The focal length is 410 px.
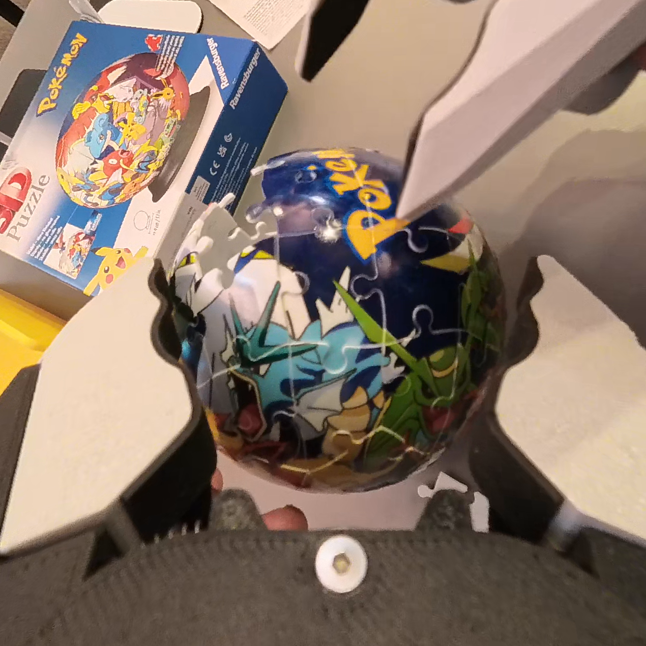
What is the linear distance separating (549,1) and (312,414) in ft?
0.339

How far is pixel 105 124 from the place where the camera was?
0.287m

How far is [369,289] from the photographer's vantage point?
4.09 inches

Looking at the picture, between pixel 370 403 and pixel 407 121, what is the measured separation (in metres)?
0.204

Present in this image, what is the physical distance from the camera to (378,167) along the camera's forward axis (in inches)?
4.82

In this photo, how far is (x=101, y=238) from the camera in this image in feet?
0.885

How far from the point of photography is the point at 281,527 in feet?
0.422

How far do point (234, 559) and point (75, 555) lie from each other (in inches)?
0.87

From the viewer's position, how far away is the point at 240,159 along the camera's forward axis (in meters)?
0.277

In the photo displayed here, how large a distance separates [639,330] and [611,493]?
155 millimetres

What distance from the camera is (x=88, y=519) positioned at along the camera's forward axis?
62 millimetres

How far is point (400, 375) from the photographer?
10.7 cm

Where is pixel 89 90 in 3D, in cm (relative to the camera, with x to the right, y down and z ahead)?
(-17.4, -17.7, 29.9)

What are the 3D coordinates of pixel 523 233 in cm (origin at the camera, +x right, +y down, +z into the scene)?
(10.5, -4.8, 20.4)

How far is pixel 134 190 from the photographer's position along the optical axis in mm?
266

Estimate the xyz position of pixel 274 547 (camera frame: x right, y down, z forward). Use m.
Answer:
(-0.006, 0.027, 0.054)
